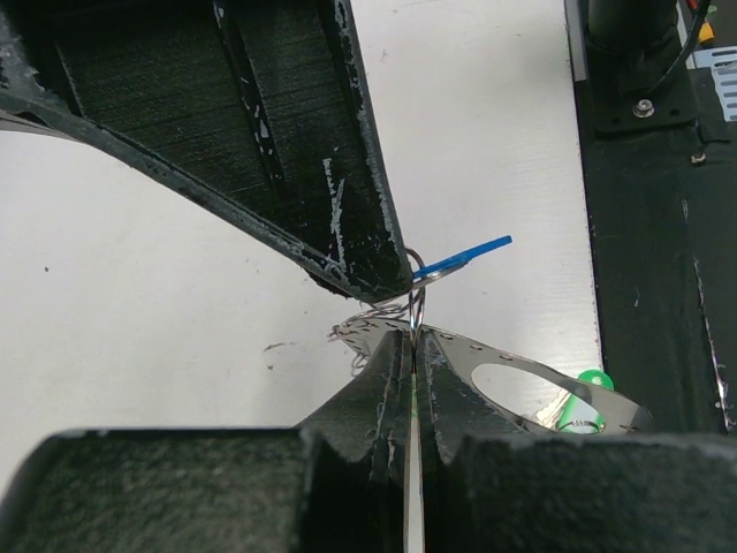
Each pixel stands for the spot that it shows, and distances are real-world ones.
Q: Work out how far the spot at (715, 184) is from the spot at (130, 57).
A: Around 34.7 cm.
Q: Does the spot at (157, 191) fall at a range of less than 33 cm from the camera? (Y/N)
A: N.
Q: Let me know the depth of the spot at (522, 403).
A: 30.0 cm, roughly.
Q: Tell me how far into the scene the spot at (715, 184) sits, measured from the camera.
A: I'd estimate 31.0 cm.
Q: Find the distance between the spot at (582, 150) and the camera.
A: Somewhere near 35.9 cm.
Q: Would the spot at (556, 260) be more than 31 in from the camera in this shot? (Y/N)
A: N.
